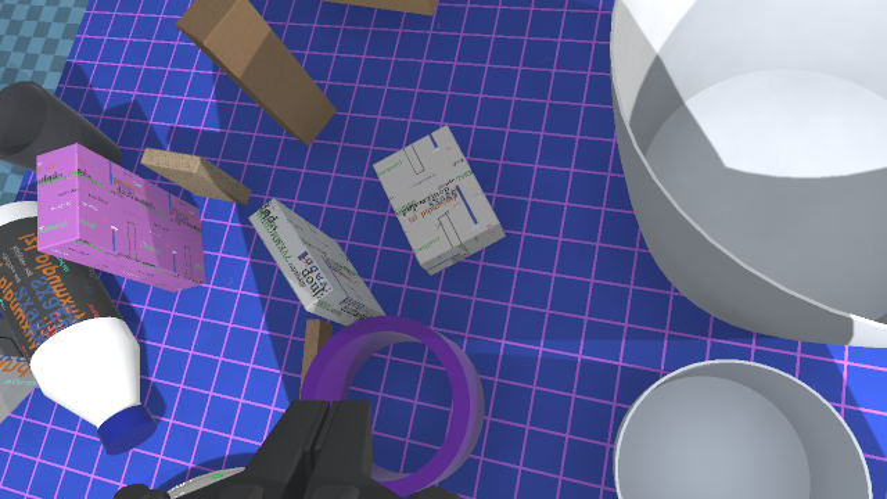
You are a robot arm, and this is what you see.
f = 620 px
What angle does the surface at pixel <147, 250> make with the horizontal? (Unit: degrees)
90

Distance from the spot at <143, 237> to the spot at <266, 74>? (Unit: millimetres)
120

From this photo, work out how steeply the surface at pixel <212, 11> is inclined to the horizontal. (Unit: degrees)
0

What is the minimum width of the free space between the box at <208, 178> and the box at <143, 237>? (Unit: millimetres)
9

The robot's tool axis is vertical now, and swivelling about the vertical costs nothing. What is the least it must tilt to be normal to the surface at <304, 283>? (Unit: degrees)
0

